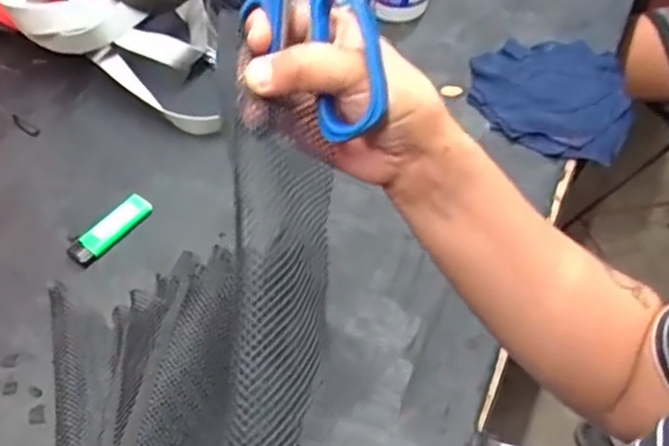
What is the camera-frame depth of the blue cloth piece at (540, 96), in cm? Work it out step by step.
Edge pixels: (467, 100), (631, 100)
Real size parallel to the image plane: about 17.2 cm
Size in pixels = 631 - 467 = 164 px
Focal length: about 620 px
Depth = focal length * real size / size in pixels = 620 * 17.2 / 164 = 65.0 cm
